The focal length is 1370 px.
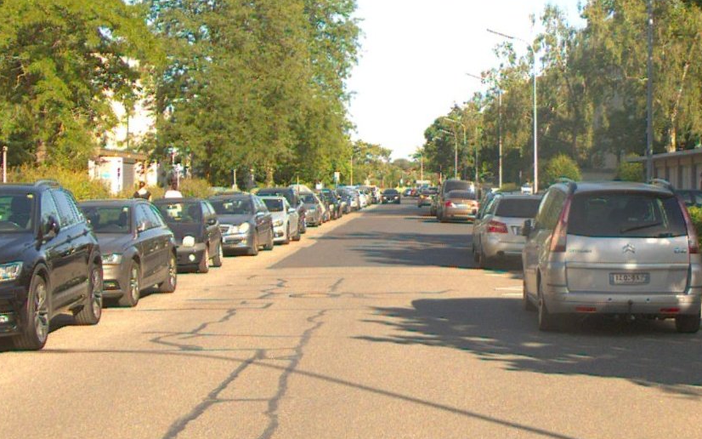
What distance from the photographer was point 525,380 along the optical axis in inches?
432

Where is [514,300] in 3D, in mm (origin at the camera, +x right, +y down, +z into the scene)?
(2328, 1099, 19526)

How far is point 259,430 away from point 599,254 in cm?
690

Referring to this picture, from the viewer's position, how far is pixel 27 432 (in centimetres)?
876

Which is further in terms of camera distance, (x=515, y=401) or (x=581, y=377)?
(x=581, y=377)

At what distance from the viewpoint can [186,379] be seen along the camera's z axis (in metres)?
11.1

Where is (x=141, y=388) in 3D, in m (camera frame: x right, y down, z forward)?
(-1.62, 1.24, 10.73)

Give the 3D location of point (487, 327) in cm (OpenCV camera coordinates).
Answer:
(154, 115, 1540)

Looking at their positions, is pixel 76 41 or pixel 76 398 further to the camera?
pixel 76 41

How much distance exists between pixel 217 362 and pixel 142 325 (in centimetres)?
412

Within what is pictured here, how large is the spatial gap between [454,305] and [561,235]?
3721 millimetres

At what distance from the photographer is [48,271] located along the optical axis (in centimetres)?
1400

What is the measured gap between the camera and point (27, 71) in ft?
140

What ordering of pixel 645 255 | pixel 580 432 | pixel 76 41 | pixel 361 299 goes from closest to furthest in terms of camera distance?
pixel 580 432
pixel 645 255
pixel 361 299
pixel 76 41

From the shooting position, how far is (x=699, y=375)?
11288 millimetres

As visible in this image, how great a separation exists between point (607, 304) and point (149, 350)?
4849mm

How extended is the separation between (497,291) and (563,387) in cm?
1056

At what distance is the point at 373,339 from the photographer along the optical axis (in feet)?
45.9

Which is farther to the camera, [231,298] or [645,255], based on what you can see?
[231,298]

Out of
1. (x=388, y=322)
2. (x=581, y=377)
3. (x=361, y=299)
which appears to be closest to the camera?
(x=581, y=377)

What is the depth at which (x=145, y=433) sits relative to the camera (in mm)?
8614

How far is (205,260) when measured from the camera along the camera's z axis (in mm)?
27033

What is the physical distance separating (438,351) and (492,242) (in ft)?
46.6
